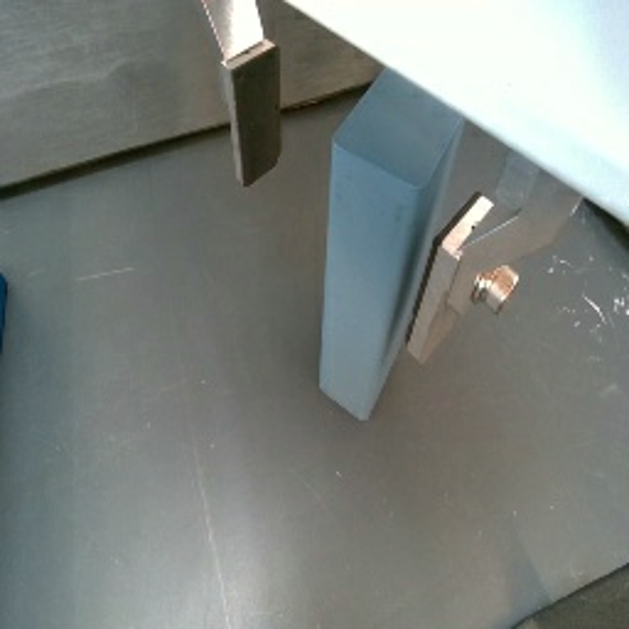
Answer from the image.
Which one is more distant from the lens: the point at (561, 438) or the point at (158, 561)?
Farther: the point at (561, 438)

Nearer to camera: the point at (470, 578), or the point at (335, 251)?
The point at (335, 251), I think.

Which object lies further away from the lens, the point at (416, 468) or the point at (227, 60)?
It's the point at (416, 468).

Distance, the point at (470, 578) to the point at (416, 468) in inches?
Straight line: 1.4 inches.

